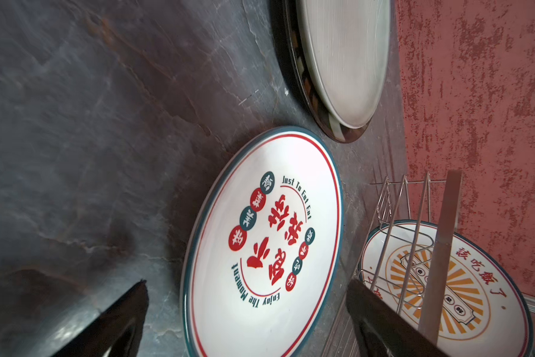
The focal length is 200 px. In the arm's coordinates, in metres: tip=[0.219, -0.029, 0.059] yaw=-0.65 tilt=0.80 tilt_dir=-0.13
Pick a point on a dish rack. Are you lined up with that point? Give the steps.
Dish rack: pixel (432, 306)
Spot straight below the gripper: (203, 261)
Offset right in the image ≈ 0.192 m
Offset up in the image ≈ -0.074 m
Image right, in the arm's axes = (cos(yaw), sin(yaw)) = (cos(-0.65), sin(-0.65)) = (0.796, -0.605)
Image up, in the arm's axes = (-sin(yaw), cos(yaw)) = (0.605, 0.796)
Move = offset right × image right + offset up × image up = 0.192 × (0.796, -0.605) + (-0.074) × (0.605, 0.796) = (0.108, -0.175) m
Target = tip + move = (0.219, -0.029) + (0.108, -0.175) = (0.327, -0.204) m
Distance to move = √(0.108² + (-0.175)²) = 0.206 m
Lined up (within 0.02 m)? 0.206 ≥ 0.02, so no
